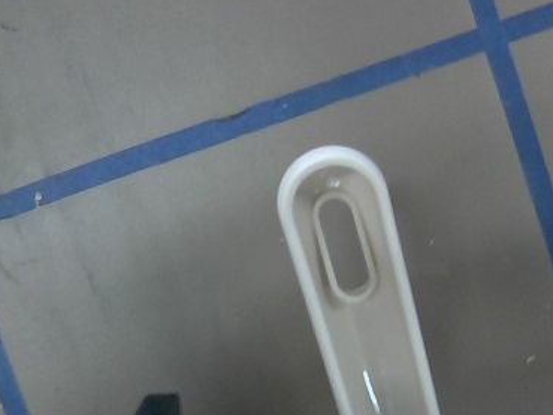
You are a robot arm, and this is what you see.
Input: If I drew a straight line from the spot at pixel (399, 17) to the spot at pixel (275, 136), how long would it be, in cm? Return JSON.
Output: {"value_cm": 7.0}
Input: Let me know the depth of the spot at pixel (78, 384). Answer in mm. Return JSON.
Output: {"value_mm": 288}
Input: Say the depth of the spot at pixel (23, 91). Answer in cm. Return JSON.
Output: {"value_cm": 29.4}
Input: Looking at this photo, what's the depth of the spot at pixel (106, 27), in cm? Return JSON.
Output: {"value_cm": 29.3}
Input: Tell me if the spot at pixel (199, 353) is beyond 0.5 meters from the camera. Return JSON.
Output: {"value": false}
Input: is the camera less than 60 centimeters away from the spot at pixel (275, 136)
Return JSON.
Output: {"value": true}
